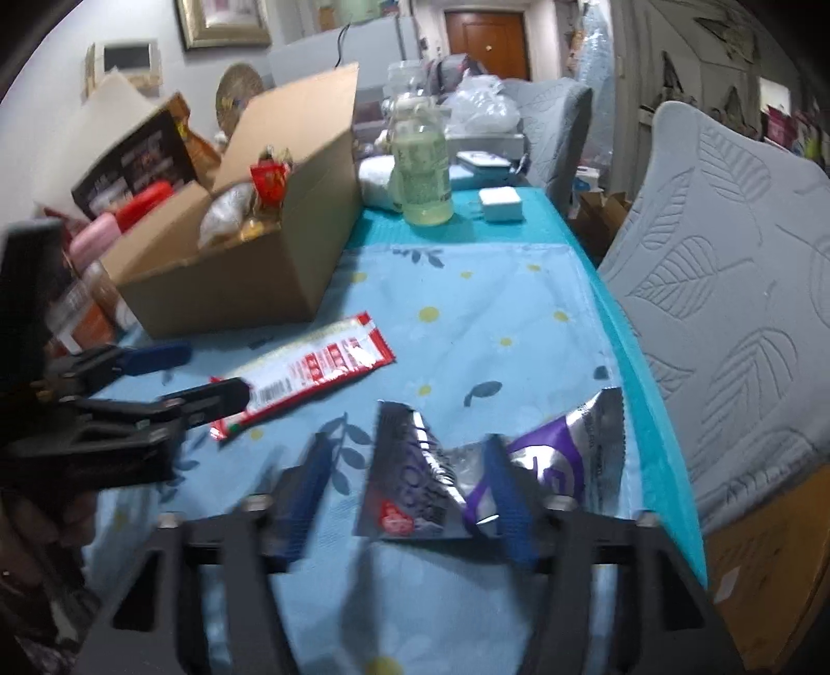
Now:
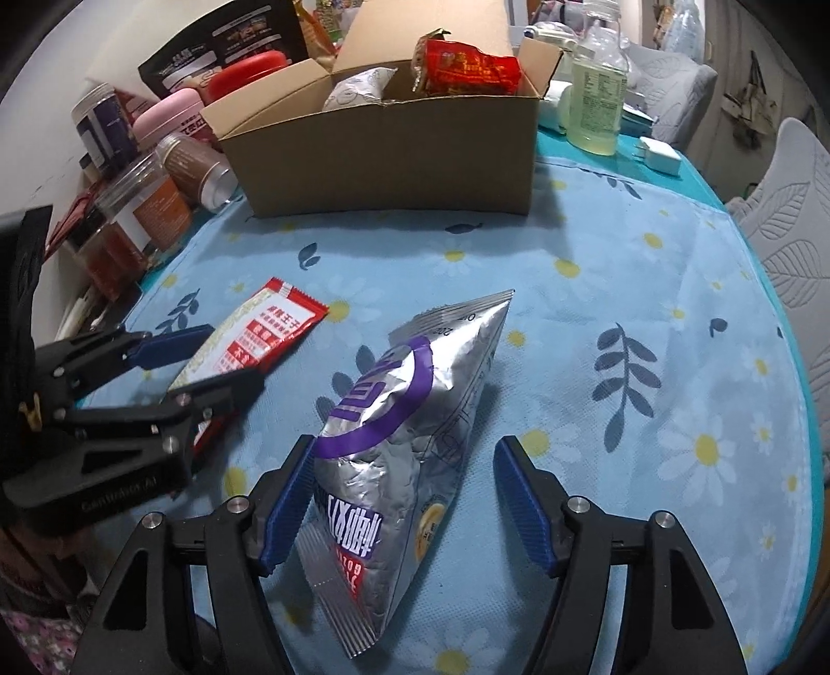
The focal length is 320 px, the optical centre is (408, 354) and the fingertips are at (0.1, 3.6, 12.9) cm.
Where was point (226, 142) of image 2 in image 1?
[118, 288]
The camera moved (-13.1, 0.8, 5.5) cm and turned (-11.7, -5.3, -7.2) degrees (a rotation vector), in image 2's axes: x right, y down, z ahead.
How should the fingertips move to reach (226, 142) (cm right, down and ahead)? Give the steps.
Same point in image 1: (118, 288)
Lens distortion: too large to triangulate
Depth ≈ 17.5 cm
Right of the camera ≈ -13.9 cm
Down from the camera ≈ -16.2 cm
Offset = (right, down, depth) - fingertips = (-13.9, -16.2, 17.5) - (0.1, 3.6, 12.9) = (-14.0, -19.8, 4.6) cm
Between the fingers? no
